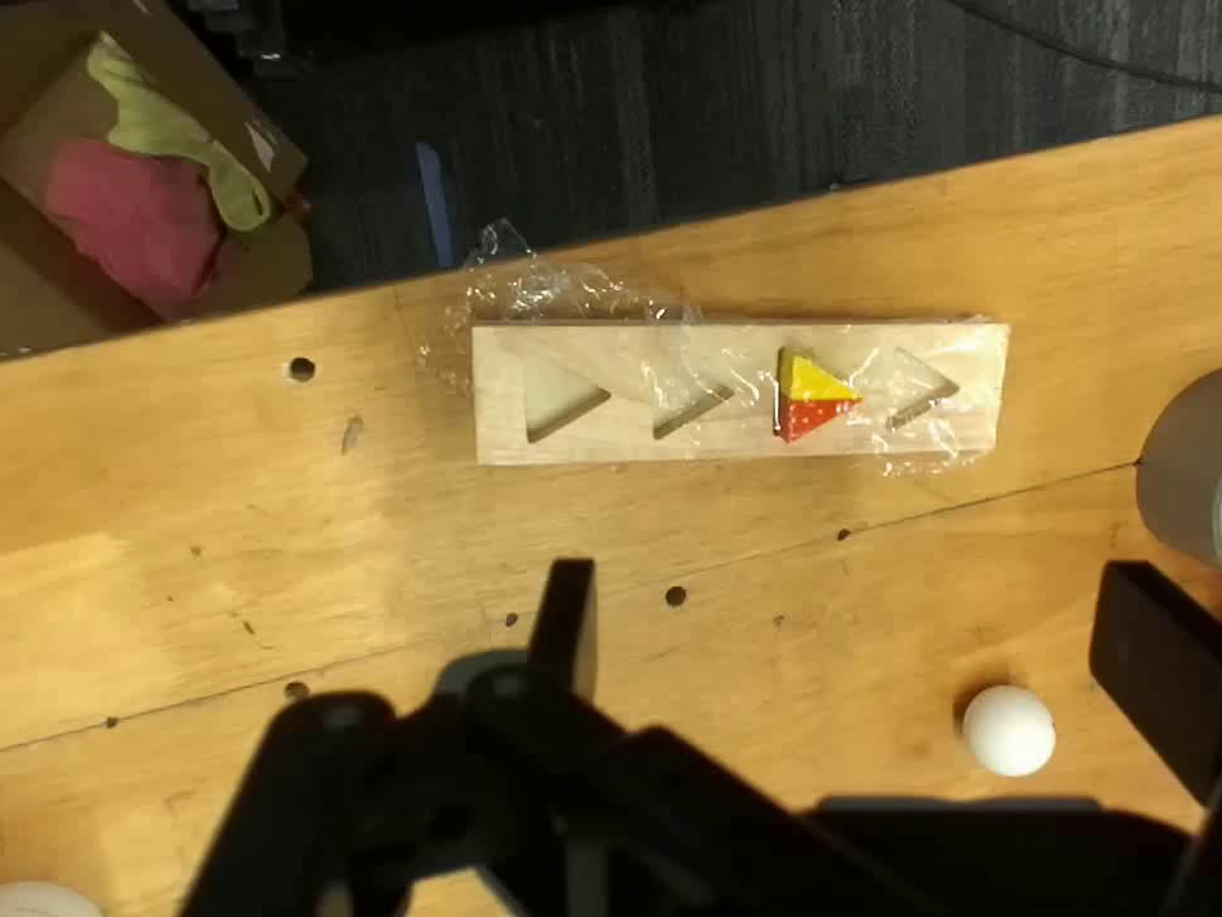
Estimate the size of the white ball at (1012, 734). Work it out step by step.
Actual size ~ 3.9 cm
Edge pixels: (984, 692), (1035, 769)
Apparent size = sqrt((1035 - 984)**2 + (769 - 692)**2) = 92 px
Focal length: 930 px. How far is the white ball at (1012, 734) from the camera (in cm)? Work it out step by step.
Distance = focal length * actual size / apparent size = 930 * 3.9 / 92 = 39.4 cm
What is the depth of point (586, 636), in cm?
13.7
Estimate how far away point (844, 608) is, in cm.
41.7
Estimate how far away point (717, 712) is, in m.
0.418
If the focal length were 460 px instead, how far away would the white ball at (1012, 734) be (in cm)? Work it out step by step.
Distance = focal length * actual size / apparent size = 460 * 3.9 / 92 = 19.5 cm
